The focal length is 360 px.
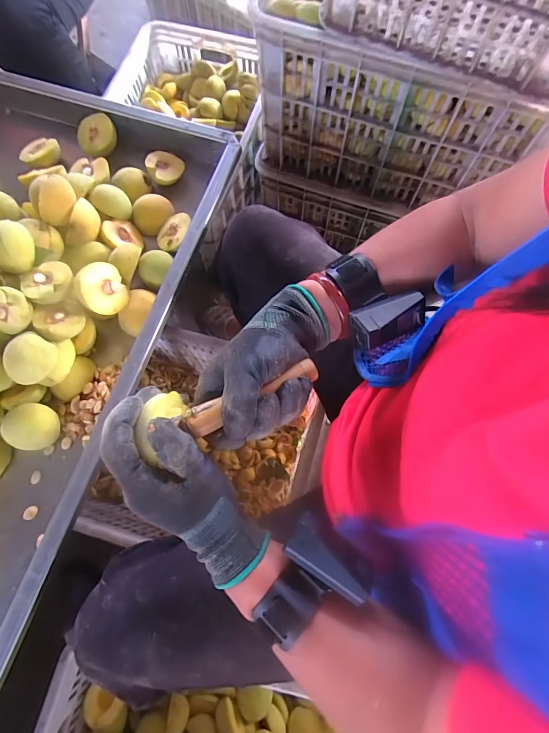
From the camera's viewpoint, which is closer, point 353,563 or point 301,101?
point 353,563

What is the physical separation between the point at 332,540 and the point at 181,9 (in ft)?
4.636

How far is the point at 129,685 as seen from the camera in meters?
0.327

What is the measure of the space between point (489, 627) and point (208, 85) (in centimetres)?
109.4

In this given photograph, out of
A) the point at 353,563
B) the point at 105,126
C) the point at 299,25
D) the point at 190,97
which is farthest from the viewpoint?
the point at 190,97

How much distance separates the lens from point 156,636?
325mm

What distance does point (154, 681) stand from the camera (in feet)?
1.078

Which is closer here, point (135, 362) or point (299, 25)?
point (135, 362)

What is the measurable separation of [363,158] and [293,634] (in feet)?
2.332

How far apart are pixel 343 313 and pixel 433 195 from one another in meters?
0.497

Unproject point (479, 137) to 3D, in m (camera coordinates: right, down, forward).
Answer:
(0.316, -0.353, 0.559)

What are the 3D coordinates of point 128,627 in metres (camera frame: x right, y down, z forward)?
(-0.130, 0.232, 0.324)

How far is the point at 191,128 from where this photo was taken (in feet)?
1.903

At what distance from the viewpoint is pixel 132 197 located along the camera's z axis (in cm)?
58.2

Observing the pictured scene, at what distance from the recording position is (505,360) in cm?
20.9

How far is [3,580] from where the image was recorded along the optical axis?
0.435 m

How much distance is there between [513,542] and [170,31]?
48.34 inches

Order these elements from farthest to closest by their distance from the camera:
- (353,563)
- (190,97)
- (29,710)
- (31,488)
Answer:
(190,97) → (29,710) → (31,488) → (353,563)

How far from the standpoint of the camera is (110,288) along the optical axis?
477mm

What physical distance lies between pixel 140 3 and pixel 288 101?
3.614 ft

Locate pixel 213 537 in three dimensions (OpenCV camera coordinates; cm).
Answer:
(-4.6, 12.7, 27.0)

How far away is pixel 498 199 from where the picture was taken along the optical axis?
0.921ft

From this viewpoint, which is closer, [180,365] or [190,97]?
[180,365]
